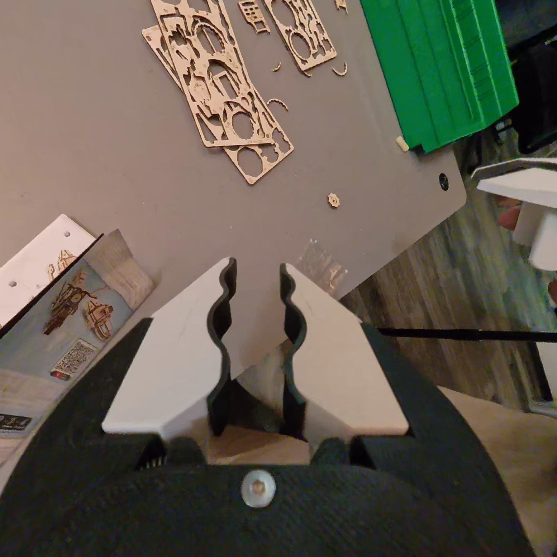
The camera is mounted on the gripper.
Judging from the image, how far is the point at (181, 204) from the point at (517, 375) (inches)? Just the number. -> 121.2
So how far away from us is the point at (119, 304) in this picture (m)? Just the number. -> 0.220
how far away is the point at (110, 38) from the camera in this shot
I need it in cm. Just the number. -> 26.0
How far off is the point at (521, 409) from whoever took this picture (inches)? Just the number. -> 95.3
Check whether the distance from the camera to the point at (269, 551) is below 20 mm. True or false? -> false
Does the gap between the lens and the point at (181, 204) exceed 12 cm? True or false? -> true
